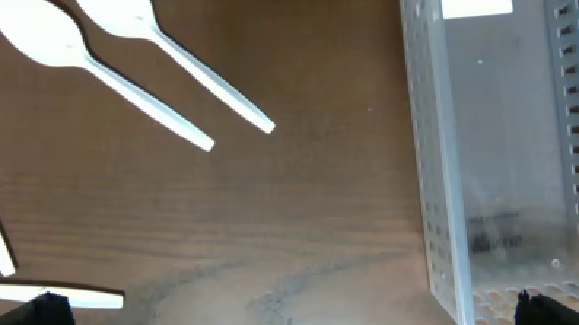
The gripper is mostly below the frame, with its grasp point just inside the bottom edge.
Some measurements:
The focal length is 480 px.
> Are my finger tips less than 60 cm off from the white plastic spoon @ (38, 26)? True or false?
true
